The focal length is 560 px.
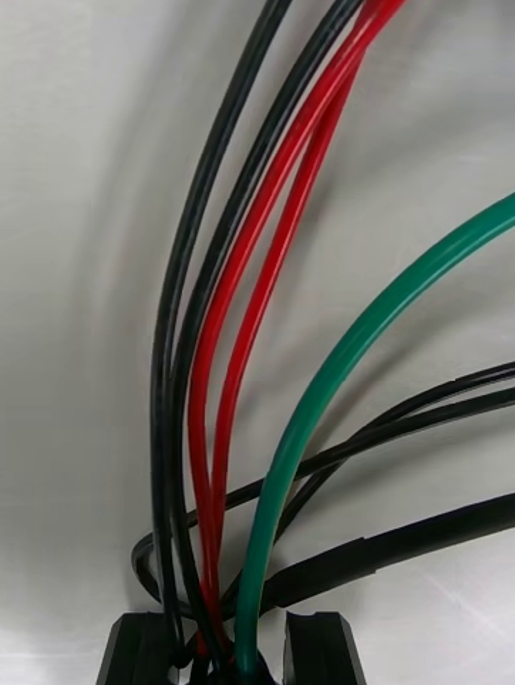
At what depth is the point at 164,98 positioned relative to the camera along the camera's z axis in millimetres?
65

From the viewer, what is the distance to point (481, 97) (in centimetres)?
7.1

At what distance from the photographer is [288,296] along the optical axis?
0.08 m

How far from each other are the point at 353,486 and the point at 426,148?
5.3 centimetres

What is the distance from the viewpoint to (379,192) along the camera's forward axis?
0.244ft

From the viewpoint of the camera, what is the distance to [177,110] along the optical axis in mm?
66

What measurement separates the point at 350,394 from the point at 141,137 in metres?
0.05

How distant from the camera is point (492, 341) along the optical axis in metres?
0.09

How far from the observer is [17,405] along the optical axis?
3.05 inches

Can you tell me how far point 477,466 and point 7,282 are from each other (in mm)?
78

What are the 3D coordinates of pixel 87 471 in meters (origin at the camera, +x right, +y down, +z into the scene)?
(-0.026, 0.020, 0.083)

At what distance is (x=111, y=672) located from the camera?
0.07 meters

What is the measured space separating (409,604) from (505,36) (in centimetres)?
9.4

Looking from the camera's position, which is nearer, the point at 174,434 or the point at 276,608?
the point at 174,434

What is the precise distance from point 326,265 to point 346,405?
0.02 meters

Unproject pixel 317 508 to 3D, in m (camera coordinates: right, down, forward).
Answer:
(0.010, 0.028, 0.093)

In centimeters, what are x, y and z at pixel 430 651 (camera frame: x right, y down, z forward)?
(3.5, 6.4, 11.0)

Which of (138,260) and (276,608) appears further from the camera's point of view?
(276,608)

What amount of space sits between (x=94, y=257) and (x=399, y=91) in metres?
0.04

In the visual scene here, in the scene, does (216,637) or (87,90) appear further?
(216,637)

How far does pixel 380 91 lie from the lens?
70 mm
